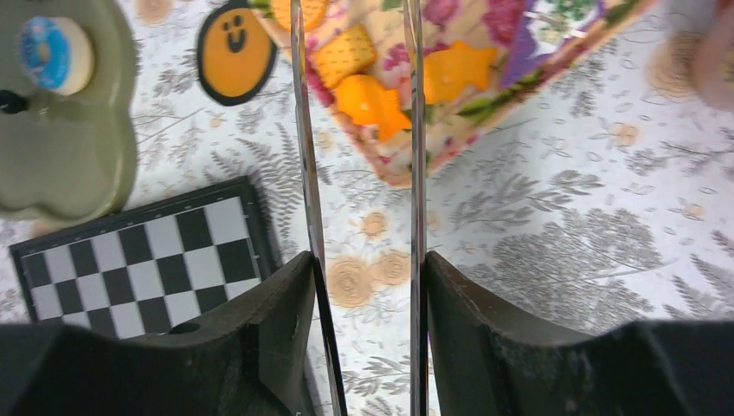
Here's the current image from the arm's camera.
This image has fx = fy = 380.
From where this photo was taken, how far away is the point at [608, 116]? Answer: 25.1 cm
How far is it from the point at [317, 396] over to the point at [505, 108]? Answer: 28.4 cm
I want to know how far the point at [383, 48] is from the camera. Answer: 28.3 cm
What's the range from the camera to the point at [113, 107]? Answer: 35.5 cm
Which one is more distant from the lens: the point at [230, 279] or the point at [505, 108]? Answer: the point at [230, 279]
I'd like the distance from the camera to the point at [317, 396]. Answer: 33.2 cm
